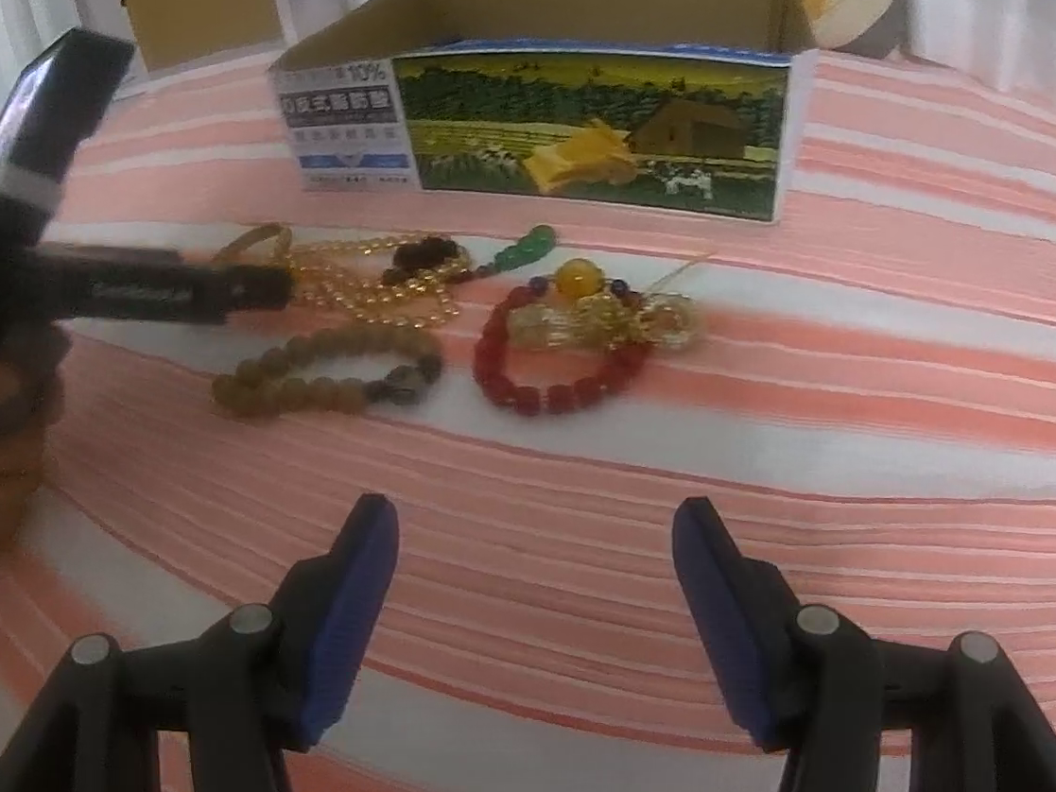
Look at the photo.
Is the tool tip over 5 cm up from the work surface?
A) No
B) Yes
A
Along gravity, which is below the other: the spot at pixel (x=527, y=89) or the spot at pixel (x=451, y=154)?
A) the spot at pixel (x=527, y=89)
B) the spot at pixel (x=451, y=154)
B
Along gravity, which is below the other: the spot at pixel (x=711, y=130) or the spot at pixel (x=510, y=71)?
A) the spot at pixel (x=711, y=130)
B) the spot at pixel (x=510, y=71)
A
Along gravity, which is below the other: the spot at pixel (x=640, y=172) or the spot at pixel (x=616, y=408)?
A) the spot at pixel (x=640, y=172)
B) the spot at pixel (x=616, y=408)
B
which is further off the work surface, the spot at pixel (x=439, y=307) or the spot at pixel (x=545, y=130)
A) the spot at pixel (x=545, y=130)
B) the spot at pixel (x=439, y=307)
A
